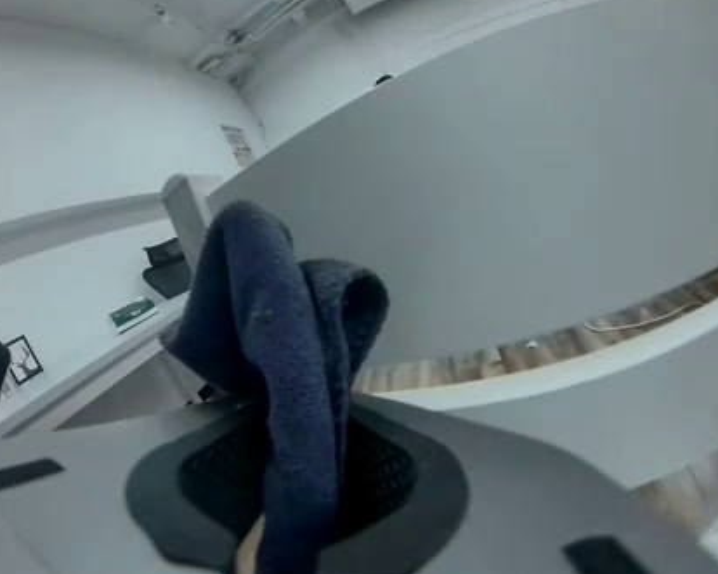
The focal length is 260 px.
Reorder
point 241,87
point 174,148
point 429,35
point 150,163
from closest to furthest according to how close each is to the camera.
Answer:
point 150,163, point 174,148, point 429,35, point 241,87

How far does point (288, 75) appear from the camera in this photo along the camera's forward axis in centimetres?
262.3

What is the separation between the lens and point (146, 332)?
493mm

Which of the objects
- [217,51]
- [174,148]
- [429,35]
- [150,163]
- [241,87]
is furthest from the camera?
[241,87]

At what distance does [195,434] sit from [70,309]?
160.4cm

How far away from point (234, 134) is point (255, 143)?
0.40 metres

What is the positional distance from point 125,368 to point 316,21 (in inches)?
152.84

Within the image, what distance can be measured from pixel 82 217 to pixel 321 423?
6.084 ft

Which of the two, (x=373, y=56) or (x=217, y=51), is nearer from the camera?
(x=217, y=51)

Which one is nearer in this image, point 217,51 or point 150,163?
point 150,163

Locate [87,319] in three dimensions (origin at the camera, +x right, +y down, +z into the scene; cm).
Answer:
(-139.9, 21.1, 93.5)

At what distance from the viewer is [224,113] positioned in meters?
2.36

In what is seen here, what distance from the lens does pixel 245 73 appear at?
2634 mm

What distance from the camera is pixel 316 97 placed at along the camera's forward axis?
2719mm

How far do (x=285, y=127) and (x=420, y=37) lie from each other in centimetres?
198.5

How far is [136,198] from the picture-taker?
1.28 m

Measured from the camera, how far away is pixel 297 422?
2.89 inches

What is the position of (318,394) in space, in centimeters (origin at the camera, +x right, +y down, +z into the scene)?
(-1.1, 3.2, 7.5)

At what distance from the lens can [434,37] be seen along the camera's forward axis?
2.24m

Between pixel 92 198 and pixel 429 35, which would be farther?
pixel 429 35

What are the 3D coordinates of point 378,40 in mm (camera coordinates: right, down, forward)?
(358, -2822, 2340)

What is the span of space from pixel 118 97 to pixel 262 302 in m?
2.44

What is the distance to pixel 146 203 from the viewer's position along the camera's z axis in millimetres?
1421
